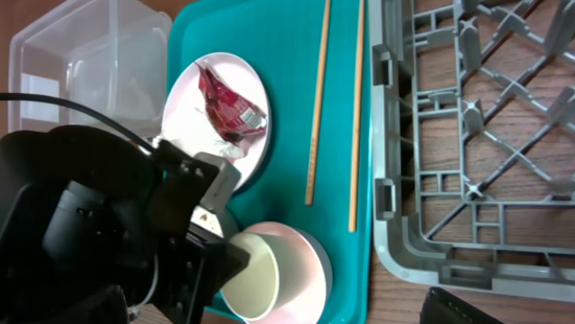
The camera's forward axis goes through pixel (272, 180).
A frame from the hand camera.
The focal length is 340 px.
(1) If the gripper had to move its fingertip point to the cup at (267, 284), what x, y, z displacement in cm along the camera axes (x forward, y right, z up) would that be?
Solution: 20.1, -0.4, -5.6
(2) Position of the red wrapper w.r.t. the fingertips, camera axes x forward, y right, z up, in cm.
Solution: 32.1, -4.3, 11.2
